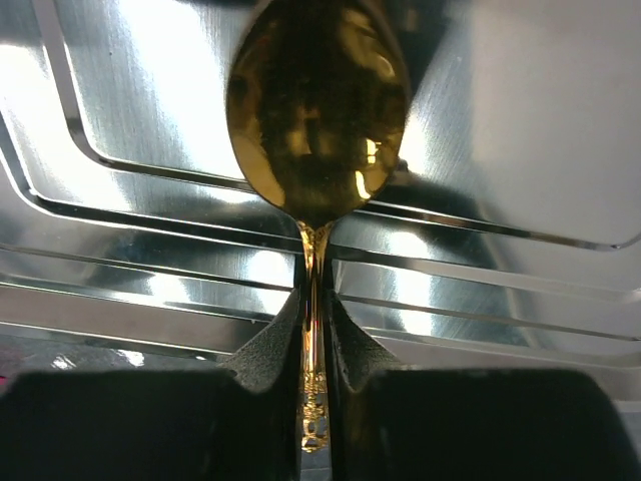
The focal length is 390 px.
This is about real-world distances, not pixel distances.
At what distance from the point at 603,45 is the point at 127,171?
12.8 cm

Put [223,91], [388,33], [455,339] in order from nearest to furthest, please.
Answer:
[388,33], [223,91], [455,339]

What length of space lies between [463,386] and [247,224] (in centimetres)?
10.4

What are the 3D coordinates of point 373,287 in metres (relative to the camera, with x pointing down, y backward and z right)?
(0.017, -0.148, 0.020)

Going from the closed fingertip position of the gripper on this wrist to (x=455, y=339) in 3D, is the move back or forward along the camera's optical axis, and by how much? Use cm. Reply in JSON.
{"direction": "forward", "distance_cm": 1.9}

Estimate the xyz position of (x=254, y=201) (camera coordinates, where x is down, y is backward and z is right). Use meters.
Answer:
(-0.012, -0.123, -0.020)

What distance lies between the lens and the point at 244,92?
0.085 meters

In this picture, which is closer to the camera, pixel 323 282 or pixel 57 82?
pixel 57 82

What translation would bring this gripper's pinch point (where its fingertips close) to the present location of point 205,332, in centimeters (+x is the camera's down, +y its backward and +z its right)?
(1.7, -1.5, -4.6)

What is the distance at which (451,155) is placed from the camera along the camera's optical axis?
0.361 ft

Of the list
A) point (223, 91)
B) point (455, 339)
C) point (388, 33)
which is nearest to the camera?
point (388, 33)

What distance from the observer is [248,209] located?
0.411ft

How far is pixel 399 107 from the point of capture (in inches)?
3.41

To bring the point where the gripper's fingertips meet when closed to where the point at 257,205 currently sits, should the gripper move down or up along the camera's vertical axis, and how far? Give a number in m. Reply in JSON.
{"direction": "up", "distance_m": 0.032}

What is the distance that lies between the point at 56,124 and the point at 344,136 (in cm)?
8.1

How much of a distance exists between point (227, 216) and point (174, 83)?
0.044 m

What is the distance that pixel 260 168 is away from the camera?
0.315 feet

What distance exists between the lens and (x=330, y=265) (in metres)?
0.136

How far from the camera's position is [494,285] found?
0.474 feet

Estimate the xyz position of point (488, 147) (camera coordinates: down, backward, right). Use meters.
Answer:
(-0.026, -0.108, 0.047)

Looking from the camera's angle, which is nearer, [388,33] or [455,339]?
[388,33]

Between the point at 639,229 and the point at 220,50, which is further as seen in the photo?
the point at 639,229

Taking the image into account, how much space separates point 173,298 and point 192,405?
0.404 ft

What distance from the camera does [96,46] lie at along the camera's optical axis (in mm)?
93

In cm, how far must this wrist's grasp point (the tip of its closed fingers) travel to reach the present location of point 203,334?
5.2

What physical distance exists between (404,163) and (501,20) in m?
0.041

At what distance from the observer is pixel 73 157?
0.114 meters
